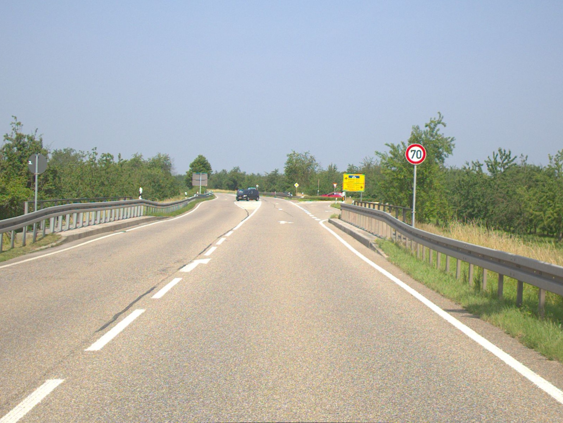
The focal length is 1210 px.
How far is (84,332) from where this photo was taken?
42.5 ft

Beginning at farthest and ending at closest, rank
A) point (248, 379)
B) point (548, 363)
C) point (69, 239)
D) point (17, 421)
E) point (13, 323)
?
1. point (69, 239)
2. point (13, 323)
3. point (548, 363)
4. point (248, 379)
5. point (17, 421)

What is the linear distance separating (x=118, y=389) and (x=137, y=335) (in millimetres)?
3321

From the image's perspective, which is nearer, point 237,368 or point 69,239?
point 237,368

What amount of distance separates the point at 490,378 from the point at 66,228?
88.0ft

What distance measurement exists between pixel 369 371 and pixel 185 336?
2960 millimetres

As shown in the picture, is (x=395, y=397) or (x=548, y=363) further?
(x=548, y=363)

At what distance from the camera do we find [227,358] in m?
11.1

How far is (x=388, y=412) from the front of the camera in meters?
8.54

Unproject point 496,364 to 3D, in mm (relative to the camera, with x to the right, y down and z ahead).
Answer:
(1945, 1371, 10908)

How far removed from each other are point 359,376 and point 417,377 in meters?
0.50

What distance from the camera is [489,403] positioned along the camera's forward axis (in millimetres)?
8861

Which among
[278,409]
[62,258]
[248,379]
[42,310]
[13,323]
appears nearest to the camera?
[278,409]

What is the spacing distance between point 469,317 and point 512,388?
5.58 meters

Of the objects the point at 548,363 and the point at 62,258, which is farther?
the point at 62,258

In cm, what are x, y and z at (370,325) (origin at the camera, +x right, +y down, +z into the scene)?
(104, 132, 1404)

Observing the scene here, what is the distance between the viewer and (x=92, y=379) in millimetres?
9800

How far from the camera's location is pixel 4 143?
73870mm

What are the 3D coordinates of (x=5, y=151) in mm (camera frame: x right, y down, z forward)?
(-16873, -3640, 73736)

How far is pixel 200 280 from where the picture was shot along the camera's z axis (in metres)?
21.0

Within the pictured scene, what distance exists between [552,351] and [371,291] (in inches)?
300

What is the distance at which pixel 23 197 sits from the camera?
213ft

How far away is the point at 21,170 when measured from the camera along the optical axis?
214ft
